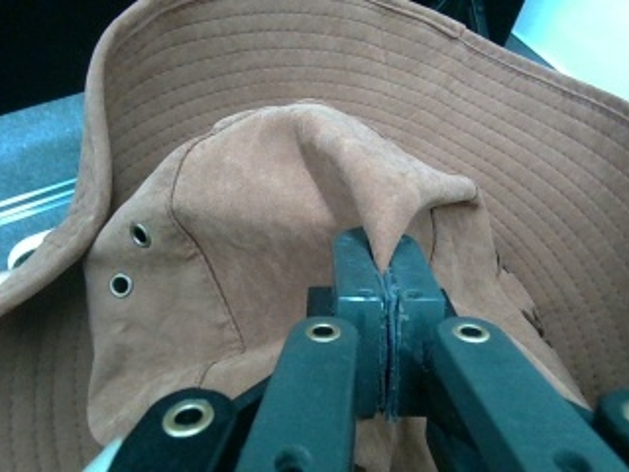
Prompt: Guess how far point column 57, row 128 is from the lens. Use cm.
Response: 135.5

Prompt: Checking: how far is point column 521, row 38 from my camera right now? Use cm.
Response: 148.7

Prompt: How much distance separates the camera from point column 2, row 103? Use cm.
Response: 118.8

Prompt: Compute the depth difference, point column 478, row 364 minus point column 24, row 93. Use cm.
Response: -113.4

